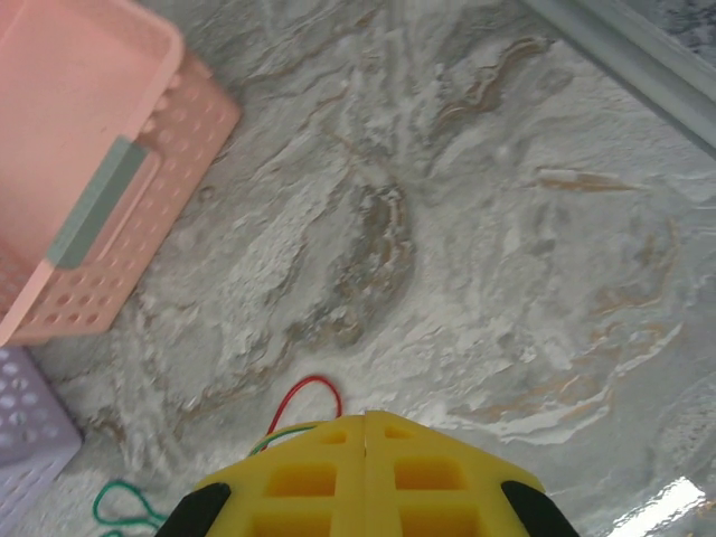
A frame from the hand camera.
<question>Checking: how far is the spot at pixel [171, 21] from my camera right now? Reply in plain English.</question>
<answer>The spot at pixel [171, 21] has a depth from the camera of 13.6 in.</answer>
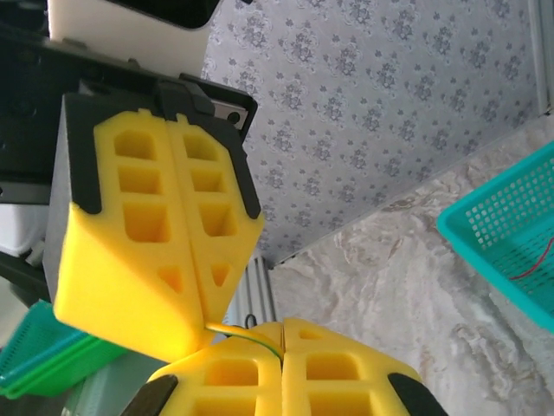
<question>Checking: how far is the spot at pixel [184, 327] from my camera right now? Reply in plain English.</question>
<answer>The spot at pixel [184, 327] has a depth from the camera of 2.9 in.</answer>
